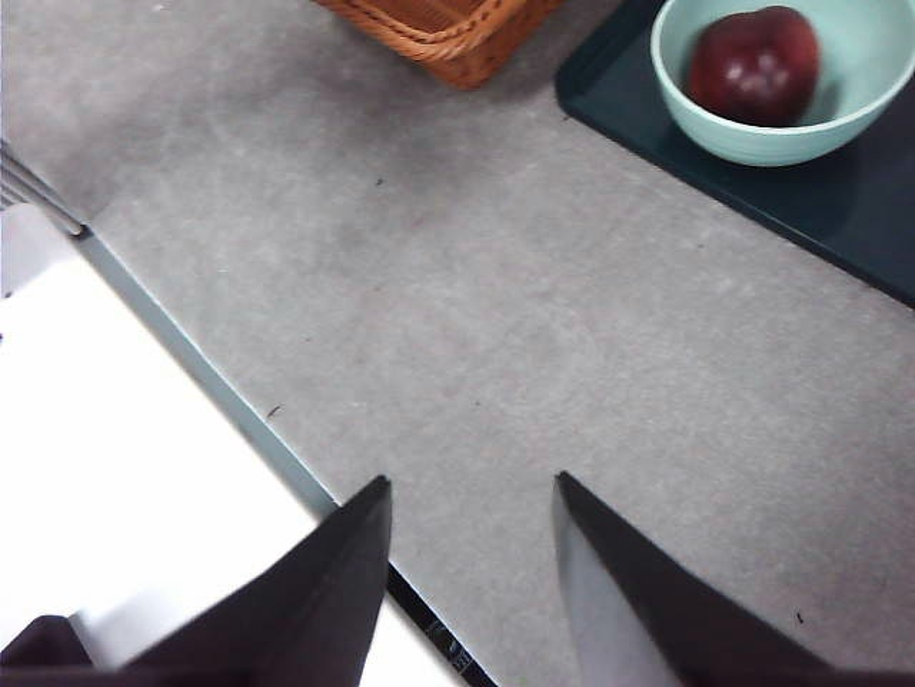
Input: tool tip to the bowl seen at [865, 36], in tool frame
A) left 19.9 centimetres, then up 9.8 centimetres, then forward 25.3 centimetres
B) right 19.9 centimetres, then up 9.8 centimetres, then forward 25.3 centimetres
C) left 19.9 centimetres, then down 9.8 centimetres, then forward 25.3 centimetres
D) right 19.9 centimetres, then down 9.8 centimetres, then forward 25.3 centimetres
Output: B) right 19.9 centimetres, then up 9.8 centimetres, then forward 25.3 centimetres
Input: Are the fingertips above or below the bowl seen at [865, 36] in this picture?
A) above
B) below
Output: B) below
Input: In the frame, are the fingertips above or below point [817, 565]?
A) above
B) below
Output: A) above
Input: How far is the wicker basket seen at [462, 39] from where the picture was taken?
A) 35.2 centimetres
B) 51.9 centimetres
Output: A) 35.2 centimetres
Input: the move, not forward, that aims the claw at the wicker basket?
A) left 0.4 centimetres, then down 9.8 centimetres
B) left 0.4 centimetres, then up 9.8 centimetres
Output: B) left 0.4 centimetres, then up 9.8 centimetres
